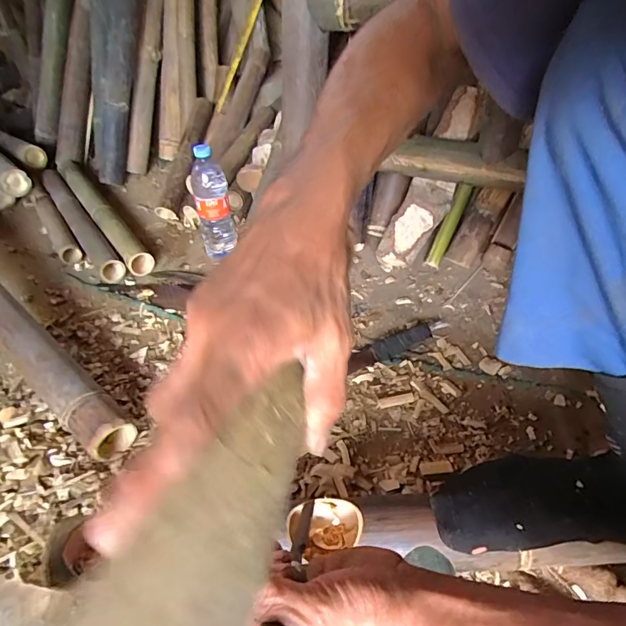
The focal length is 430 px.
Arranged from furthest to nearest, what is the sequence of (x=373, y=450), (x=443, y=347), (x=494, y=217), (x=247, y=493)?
(x=494, y=217) → (x=443, y=347) → (x=373, y=450) → (x=247, y=493)

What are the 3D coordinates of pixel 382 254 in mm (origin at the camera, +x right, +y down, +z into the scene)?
(131, -111, 805)

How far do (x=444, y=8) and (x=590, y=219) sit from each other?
0.603 feet

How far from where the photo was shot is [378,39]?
0.30 meters

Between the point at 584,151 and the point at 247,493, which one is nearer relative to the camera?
the point at 247,493

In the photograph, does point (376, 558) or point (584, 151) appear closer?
point (584, 151)

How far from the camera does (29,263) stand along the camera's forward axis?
966mm

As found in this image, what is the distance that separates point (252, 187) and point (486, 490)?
0.79m

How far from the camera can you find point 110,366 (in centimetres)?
73.3

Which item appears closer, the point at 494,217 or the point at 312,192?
the point at 312,192

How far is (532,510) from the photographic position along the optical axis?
395 millimetres

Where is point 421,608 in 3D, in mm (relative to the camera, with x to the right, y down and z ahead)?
(70, 191, 275)

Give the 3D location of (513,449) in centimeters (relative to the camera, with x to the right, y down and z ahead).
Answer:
(26.5, 18.0, 56.1)

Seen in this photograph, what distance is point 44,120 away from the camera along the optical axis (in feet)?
4.35

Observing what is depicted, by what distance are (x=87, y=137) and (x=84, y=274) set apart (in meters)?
0.62

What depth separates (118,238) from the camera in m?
0.90

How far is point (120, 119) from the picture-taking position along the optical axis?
1114 mm

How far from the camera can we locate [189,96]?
3.866ft

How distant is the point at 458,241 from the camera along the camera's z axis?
794mm

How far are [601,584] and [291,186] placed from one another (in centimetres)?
50.8

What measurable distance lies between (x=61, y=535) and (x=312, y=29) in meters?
0.76

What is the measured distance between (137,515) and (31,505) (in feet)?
1.72

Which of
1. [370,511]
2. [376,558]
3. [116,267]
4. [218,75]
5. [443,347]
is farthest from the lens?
[218,75]
